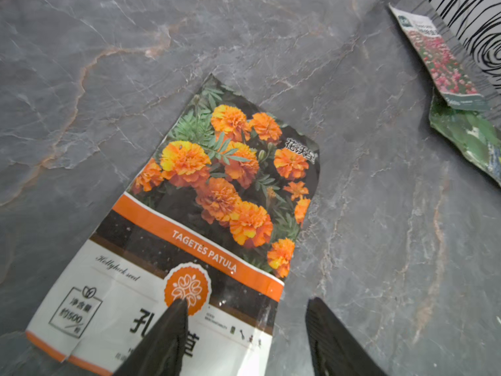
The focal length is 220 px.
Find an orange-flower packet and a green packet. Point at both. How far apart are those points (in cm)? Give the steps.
Orange-flower packet: at (223, 185), depth ≈ 14.8 cm
Green packet: at (481, 147), depth ≈ 27.9 cm
Offset across the image ≈ 31.5 cm
Depth offset = 27.9 - 14.8 = 13.1 cm
Distance = √(offset across the image² + depth offset²) = √(31.5² + 13.1²) = 34.1 cm
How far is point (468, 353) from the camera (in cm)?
17.5
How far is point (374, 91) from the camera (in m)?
0.248
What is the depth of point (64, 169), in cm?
12.1
